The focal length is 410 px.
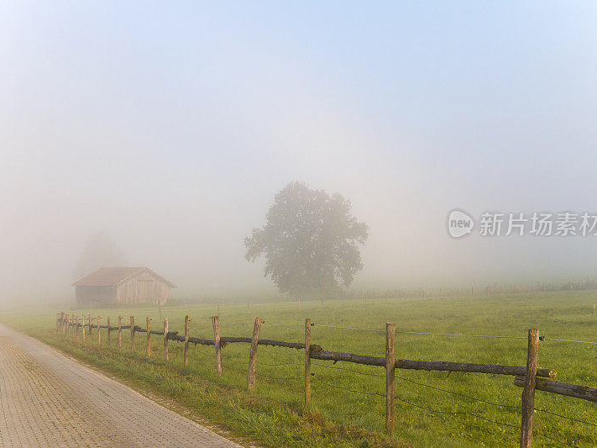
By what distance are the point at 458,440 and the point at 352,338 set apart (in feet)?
41.0

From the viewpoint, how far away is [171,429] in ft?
26.7

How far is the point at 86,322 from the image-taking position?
41950mm

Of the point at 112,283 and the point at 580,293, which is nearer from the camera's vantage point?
the point at 580,293

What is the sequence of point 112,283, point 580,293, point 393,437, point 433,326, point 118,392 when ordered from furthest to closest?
point 112,283
point 580,293
point 433,326
point 118,392
point 393,437

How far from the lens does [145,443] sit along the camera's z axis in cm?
732

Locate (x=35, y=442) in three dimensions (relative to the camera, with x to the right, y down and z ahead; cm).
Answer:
(-488, 406, 758)

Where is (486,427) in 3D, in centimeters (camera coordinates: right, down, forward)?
(383, 415, 832)

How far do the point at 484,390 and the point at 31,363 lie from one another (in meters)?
18.2

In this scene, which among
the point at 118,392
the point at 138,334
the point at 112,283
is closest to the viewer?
the point at 118,392

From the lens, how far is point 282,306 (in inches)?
1860

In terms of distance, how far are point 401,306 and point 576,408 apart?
1081 inches

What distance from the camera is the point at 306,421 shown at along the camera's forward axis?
821 cm

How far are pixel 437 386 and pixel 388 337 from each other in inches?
188

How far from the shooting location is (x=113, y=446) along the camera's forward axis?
7223 millimetres

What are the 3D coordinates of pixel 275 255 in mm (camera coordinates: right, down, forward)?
(-3440, 4889, 61937)

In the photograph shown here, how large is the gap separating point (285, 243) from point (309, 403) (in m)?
52.7

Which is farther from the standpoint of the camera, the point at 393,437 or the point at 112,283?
the point at 112,283

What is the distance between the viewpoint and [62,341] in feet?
89.0

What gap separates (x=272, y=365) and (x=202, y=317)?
25.2 m

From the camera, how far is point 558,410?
906 centimetres

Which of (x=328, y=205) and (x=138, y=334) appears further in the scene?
(x=328, y=205)

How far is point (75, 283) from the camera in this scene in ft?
222
